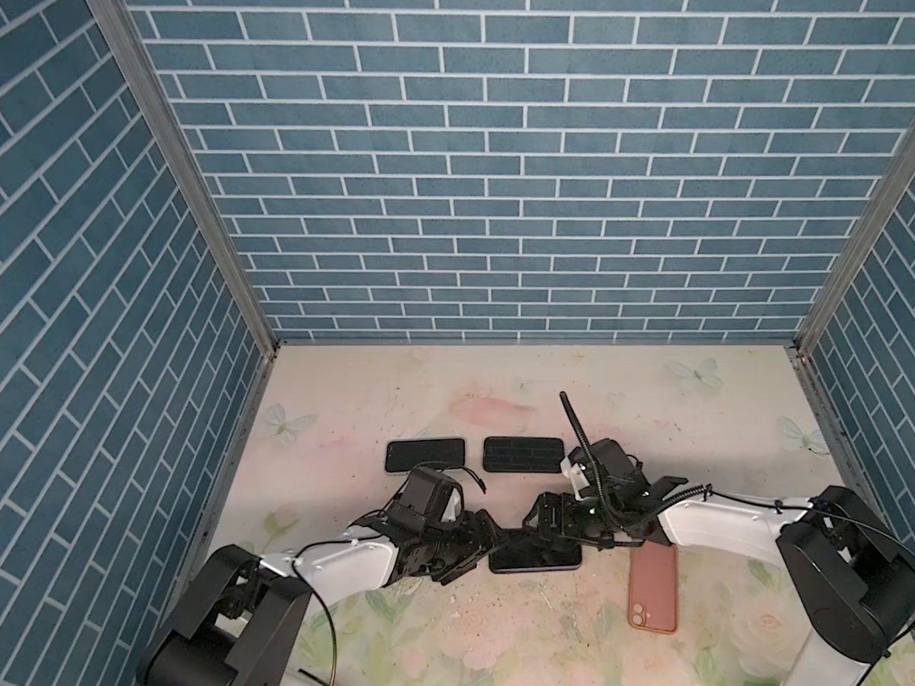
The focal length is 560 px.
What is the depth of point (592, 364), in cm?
120.8
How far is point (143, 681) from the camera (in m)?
0.447
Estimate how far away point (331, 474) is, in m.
1.031
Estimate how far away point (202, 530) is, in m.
1.008
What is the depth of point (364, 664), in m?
0.821
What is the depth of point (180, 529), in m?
0.953
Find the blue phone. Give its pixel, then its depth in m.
(401, 455), 1.041 m
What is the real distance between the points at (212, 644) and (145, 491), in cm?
51.6
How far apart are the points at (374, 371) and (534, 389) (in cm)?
34.3
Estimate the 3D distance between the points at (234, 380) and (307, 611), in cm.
80.7
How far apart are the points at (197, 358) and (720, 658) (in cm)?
99.0
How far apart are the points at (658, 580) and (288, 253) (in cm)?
90.3
